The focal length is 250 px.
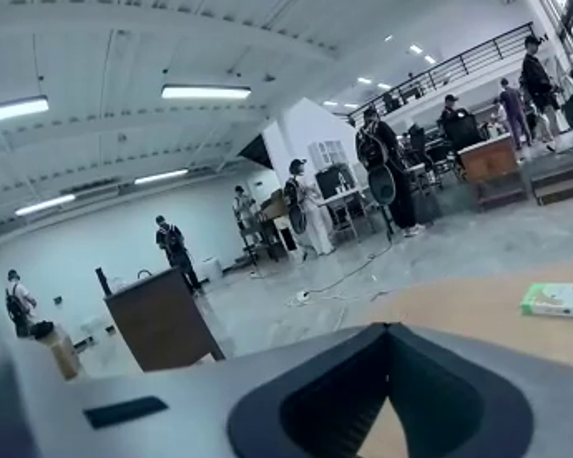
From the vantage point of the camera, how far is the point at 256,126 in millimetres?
5025

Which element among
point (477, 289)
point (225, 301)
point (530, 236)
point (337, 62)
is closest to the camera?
point (477, 289)

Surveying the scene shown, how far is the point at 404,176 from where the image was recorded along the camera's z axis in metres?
2.583

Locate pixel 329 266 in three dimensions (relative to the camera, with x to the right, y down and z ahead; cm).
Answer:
(51.3, 46.7, 310.3)

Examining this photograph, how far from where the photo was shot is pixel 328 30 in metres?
2.712

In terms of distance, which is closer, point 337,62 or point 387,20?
point 387,20

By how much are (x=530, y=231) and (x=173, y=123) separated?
4897 mm

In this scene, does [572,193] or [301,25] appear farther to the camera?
[301,25]

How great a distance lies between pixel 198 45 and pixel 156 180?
13.705ft

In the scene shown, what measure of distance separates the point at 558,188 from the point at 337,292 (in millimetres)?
2293

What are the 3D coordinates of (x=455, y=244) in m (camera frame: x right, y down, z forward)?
(1.402, 0.168, 1.787)

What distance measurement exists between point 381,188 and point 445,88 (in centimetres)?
407.5

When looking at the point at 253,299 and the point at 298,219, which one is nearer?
the point at 253,299

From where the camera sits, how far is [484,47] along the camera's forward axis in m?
3.456

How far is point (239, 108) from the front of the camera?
4.419 metres

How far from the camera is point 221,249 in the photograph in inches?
254.13

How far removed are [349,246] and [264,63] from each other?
288.7 centimetres

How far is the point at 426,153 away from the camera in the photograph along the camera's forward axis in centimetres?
325.0

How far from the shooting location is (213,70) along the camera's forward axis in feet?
10.065

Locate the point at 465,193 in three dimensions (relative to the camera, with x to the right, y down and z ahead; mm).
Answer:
(2167, -420, 2509)

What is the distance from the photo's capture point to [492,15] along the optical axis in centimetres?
299.7

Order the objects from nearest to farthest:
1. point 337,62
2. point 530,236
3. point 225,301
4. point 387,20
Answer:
point 530,236 → point 387,20 → point 337,62 → point 225,301

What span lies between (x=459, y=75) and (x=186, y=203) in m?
7.087
